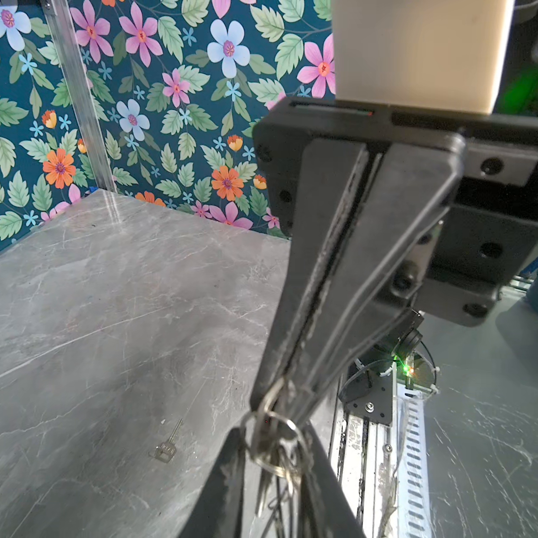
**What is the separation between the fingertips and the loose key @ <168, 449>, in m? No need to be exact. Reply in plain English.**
From the end effector fingertips to the loose key @ <168, 449> it is 0.37 metres.

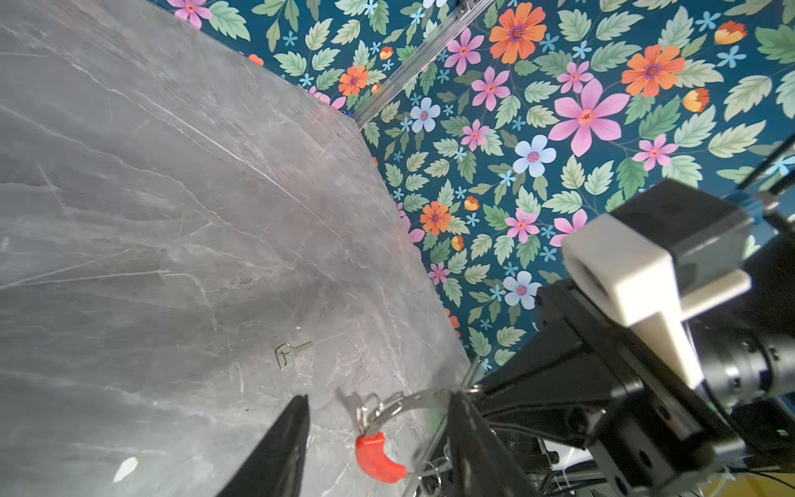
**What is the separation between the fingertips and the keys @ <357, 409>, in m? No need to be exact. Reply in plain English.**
From the end effector fingertips to the keys @ <357, 409> it is 0.29 metres.

